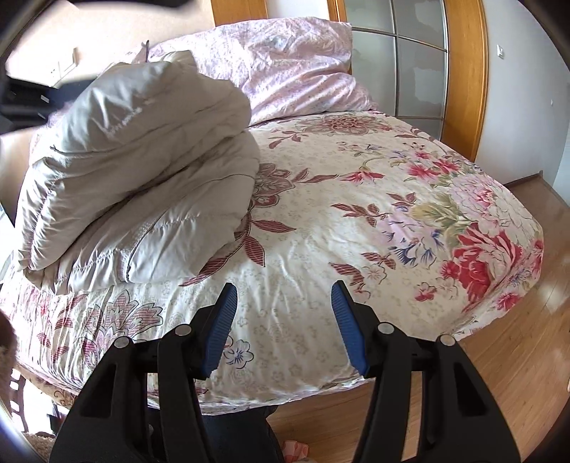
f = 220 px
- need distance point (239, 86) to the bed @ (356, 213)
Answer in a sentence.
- The bed @ (356, 213) lies at a distance from point (239, 86) of about 41.3 centimeters.
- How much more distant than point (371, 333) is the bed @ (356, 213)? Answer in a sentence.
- The additional distance from the camera to the bed @ (356, 213), beyond point (371, 333), is 12.4 centimeters.
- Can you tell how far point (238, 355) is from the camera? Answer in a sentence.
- Looking through the camera, point (238, 355) is about 11.9 centimeters away.
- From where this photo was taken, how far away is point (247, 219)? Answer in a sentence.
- Point (247, 219) sits 21.3 centimeters from the camera.
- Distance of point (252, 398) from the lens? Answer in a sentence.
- The image puts point (252, 398) at a depth of 10.0 centimeters.
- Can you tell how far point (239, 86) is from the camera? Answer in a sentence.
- From where the picture was taken, point (239, 86) is about 41.0 centimeters away.
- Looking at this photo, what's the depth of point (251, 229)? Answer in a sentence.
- In this image, the depth of point (251, 229) is roughly 20.1 centimeters.
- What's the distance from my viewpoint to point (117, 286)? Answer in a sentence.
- Looking through the camera, point (117, 286) is about 16.6 centimeters away.
